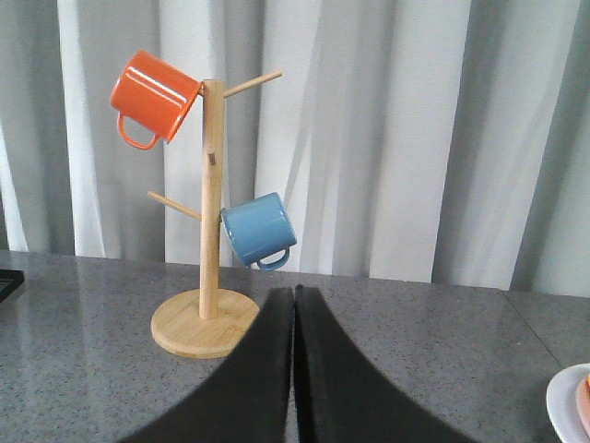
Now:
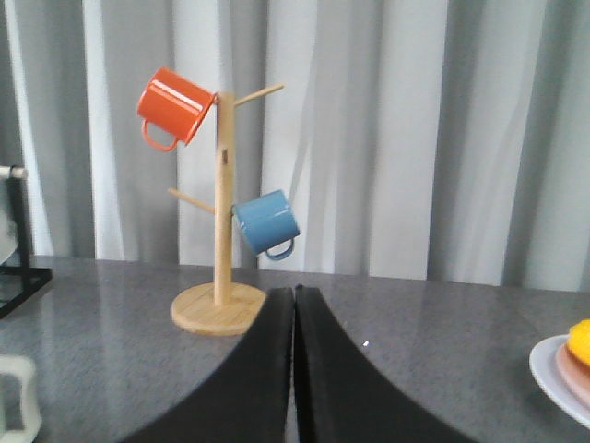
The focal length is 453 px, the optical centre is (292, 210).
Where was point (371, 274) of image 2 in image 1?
[371, 276]
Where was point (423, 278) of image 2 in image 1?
[428, 280]
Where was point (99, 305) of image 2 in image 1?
[74, 315]
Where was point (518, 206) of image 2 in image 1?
[535, 206]
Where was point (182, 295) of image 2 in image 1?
[164, 306]
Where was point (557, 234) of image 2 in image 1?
[575, 238]
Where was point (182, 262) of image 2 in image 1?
[168, 260]
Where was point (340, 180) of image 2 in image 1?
[341, 176]
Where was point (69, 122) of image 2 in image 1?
[40, 106]
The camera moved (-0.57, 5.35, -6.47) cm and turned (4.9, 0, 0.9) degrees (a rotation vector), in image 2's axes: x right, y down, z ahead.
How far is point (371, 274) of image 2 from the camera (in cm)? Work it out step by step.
Same point in image 1: (371, 276)
Lens distortion: small
Corrected for the turn = (371, 276) rotated by (-4.9, 0, -0.9) degrees = (374, 315)
Disparity in y = 315 - 274 = 41 px
Pixels from centre = 315 - 210 = 105 px
Depth = (focal length * move down - pixels from centre * move ahead) / disparity = (453 * 5.35 - 105 * (-6.47)) / 41 = (2423.55 - (-679.35)) / 41 = 3102.9 / 41 = 75.7 cm
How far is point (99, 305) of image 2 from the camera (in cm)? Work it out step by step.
Same point in image 1: (74, 315)
Lens distortion: small
Corrected for the turn = (74, 315) rotated by (-4.9, 0, -0.9) degrees = (71, 360)
Disparity in y = 360 - 305 = 55 px
Pixels from centre = 360 - 210 = 150 px
Depth = (focal length * move down - pixels from centre * move ahead) / disparity = (453 * 5.35 - 150 * (-6.47)) / 55 = (2423.55 - (-970.5)) / 55 = 3394.05 / 55 = 61.7 cm
